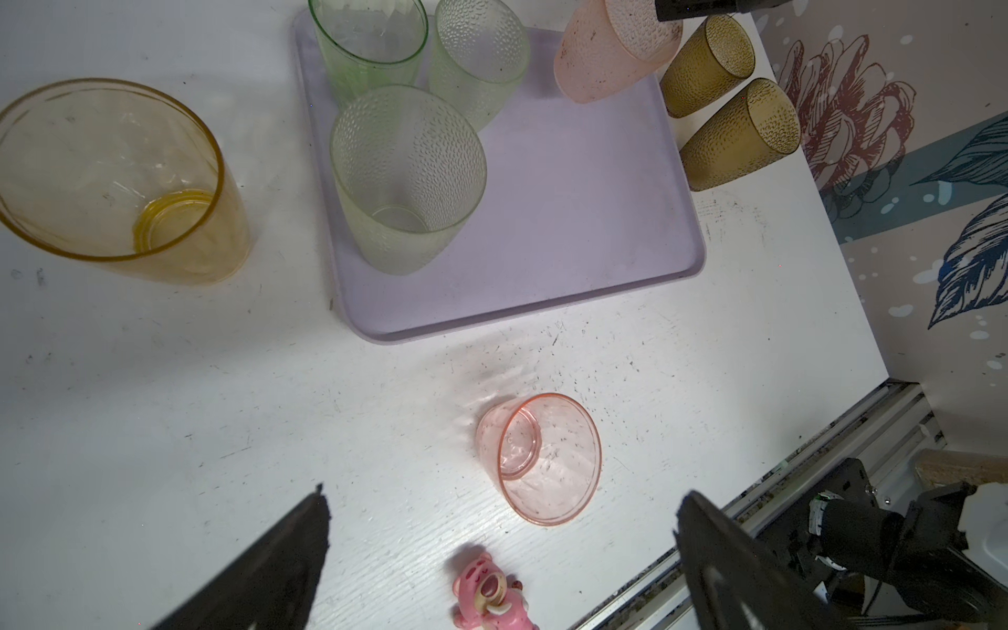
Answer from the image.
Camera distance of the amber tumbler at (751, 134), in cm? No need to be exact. 33
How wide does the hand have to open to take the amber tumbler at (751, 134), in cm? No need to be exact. 7
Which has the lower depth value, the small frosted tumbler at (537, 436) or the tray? small frosted tumbler
